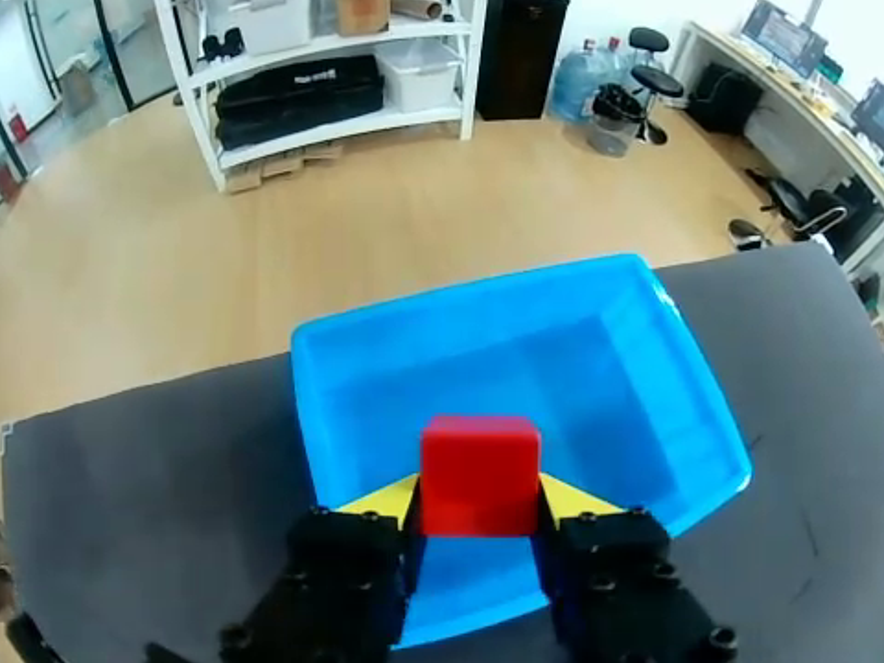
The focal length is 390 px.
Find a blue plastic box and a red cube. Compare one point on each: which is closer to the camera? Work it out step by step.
Blue plastic box: pixel (584, 350), depth ≈ 28.0 cm
Red cube: pixel (479, 461), depth ≈ 10.5 cm
Depths: 10.5 < 28.0
Closer: red cube
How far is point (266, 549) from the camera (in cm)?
19.2
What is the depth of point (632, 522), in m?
0.08
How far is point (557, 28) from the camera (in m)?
1.28
